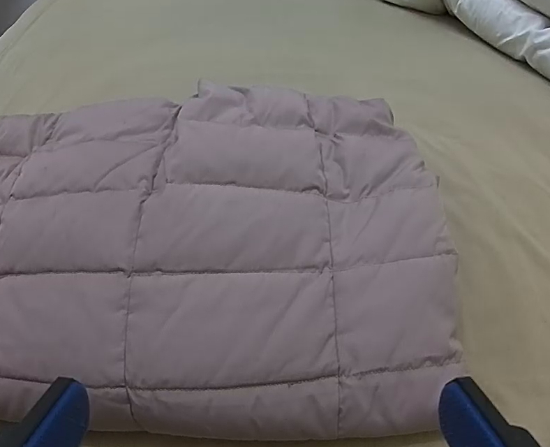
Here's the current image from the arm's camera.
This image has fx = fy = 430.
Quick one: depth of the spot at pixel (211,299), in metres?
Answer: 0.288 metres
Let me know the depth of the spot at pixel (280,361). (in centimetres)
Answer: 27.2 centimetres
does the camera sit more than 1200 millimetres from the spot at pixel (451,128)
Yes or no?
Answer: no
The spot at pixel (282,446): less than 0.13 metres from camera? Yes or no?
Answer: no
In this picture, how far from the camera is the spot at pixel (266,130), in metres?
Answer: 0.379 metres
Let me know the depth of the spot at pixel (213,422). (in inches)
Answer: 10.4 inches
